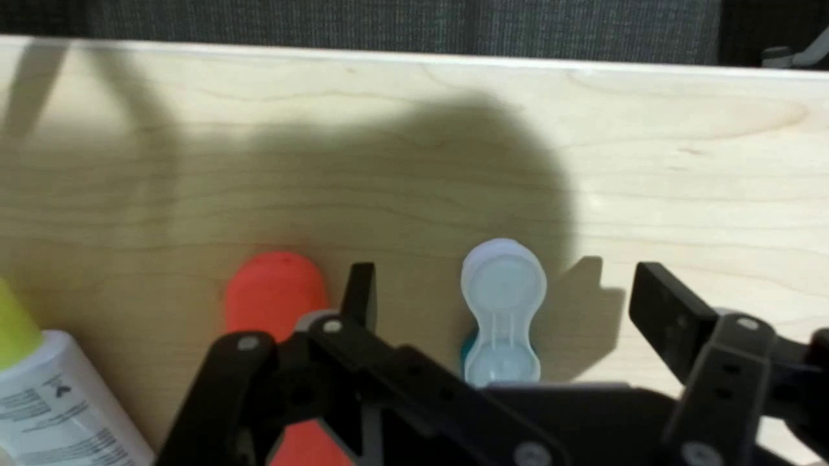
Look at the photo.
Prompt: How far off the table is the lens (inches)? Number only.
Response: 6.5

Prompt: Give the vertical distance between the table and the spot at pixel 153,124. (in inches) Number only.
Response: 0.0

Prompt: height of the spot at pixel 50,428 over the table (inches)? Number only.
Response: 0.9

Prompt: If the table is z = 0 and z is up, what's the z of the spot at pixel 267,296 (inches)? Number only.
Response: 0.7

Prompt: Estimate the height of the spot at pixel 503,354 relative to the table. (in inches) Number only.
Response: 0.8

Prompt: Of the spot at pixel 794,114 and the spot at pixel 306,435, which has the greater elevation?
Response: spot at pixel 306,435

